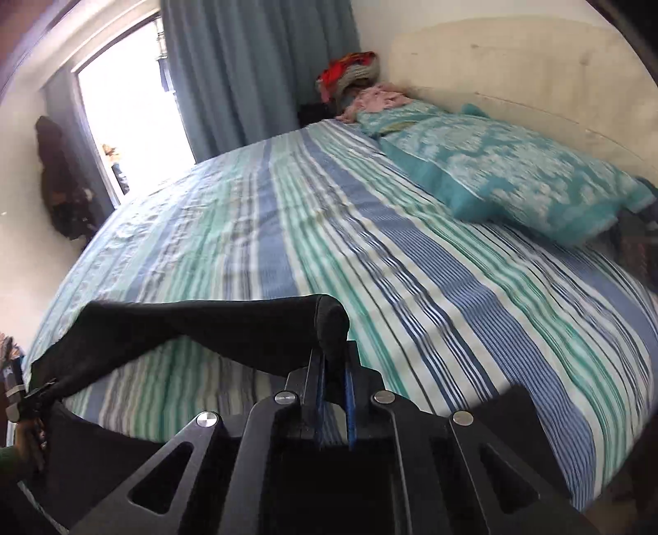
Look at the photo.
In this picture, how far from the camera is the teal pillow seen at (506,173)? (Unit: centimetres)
30.4
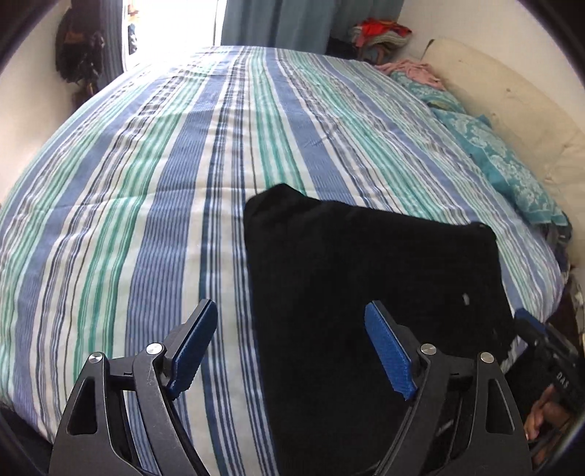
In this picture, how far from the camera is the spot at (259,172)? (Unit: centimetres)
29.4
